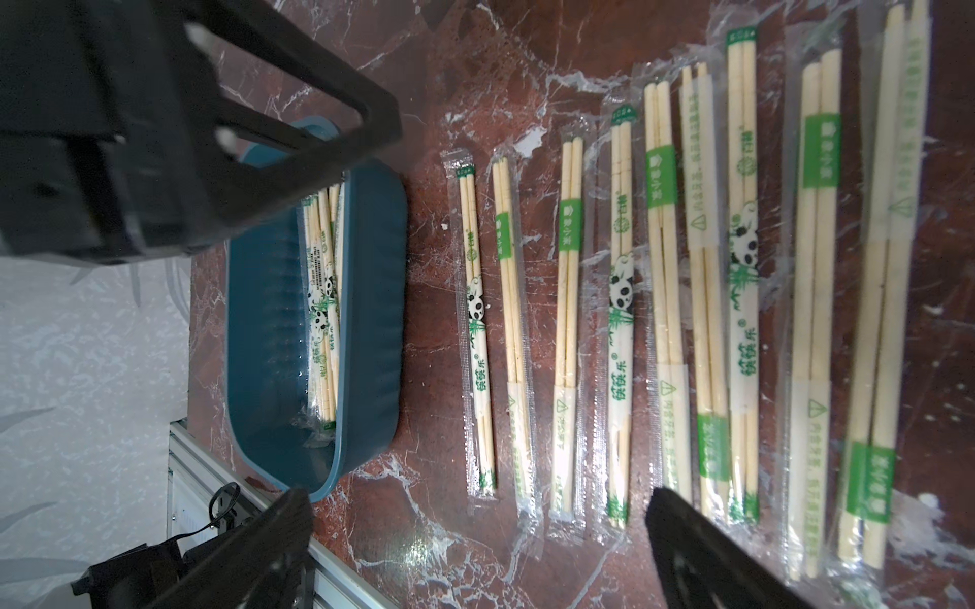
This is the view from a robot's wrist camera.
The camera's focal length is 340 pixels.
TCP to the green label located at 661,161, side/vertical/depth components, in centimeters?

Travel 8.8 cm right, 7.2 cm up and 11.5 cm forward.

